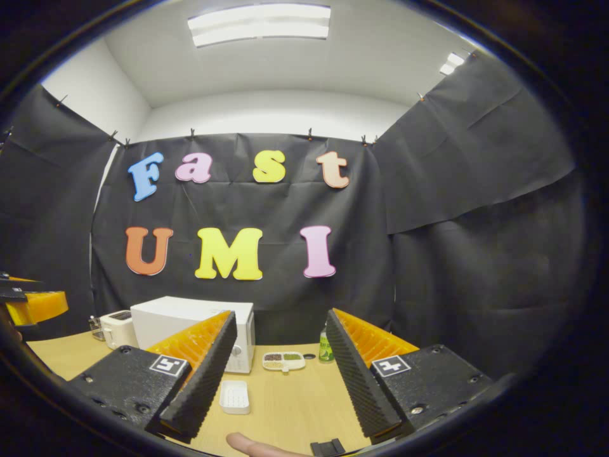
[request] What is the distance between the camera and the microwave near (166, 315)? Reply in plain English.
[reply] The estimated depth of the microwave near (166, 315) from the camera is 47.6cm.
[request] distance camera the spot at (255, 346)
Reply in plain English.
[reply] From where the picture was taken, the spot at (255, 346) is about 76.2cm away.
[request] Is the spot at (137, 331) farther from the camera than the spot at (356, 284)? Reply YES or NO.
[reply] NO
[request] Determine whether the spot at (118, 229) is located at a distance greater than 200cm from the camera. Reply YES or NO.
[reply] NO
